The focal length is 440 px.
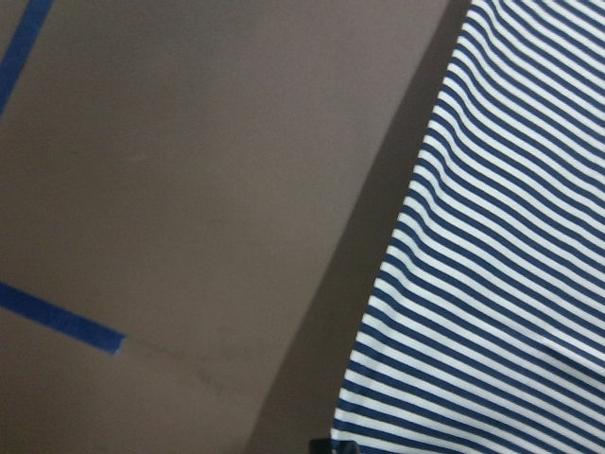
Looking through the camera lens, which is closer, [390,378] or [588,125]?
[390,378]

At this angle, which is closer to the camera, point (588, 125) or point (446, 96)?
point (446, 96)

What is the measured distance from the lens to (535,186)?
0.224 meters

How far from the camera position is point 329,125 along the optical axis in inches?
8.45

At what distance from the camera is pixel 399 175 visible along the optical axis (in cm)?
21.3

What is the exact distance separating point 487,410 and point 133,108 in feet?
0.718

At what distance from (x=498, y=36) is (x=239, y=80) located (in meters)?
0.135

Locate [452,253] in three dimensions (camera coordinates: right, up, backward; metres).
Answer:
(0.070, -0.011, -0.207)

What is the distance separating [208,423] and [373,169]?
5.64 inches

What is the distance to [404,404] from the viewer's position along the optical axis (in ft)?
0.638

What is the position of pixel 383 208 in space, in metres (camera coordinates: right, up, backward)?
(0.039, 0.010, -0.212)

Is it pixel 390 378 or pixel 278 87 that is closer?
pixel 390 378

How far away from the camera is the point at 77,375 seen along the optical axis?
20.2 centimetres

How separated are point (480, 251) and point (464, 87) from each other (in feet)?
0.260

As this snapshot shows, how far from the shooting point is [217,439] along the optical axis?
0.673 feet

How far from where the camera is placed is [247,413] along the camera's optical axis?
0.680 ft

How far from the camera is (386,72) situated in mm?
215

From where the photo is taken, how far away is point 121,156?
0.207 metres

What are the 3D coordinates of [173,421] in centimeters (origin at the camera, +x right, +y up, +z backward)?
(-6.0, -8.9, -20.4)

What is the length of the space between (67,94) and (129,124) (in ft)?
0.104
